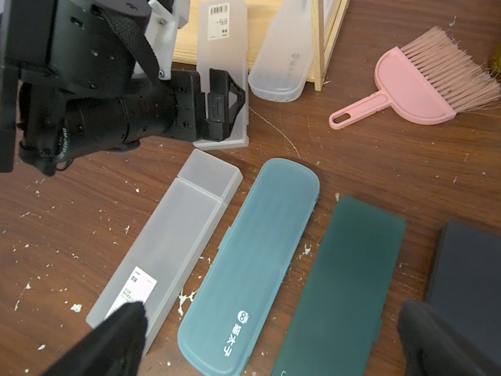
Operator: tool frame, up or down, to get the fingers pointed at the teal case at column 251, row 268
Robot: down
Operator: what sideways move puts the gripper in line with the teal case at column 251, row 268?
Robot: left by 12 millimetres
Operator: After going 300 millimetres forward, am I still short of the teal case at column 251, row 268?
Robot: no
